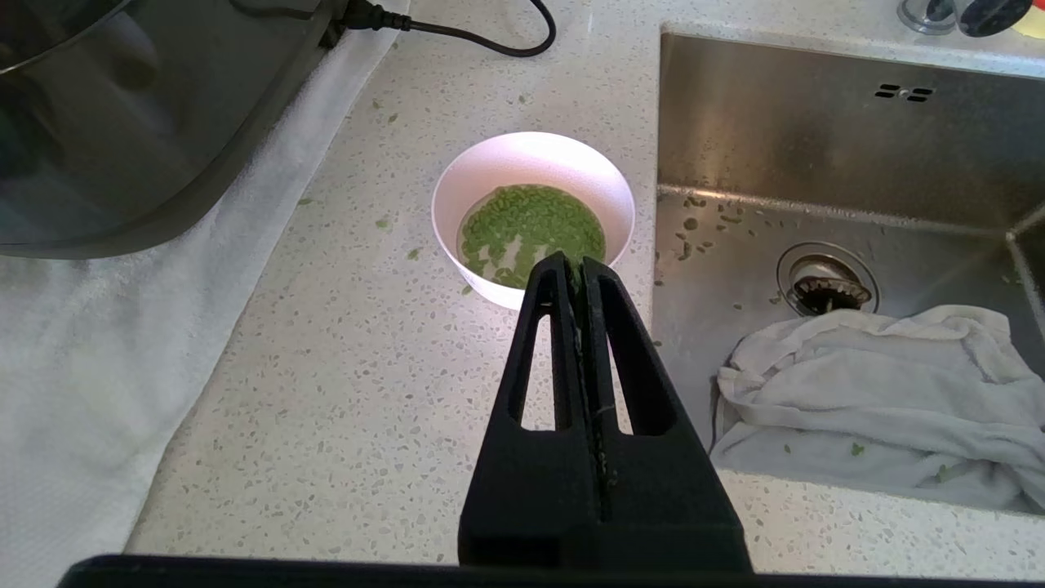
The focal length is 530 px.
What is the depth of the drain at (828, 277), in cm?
64.7
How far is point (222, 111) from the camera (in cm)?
27.7
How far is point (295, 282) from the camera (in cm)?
33.8
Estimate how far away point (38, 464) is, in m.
0.276
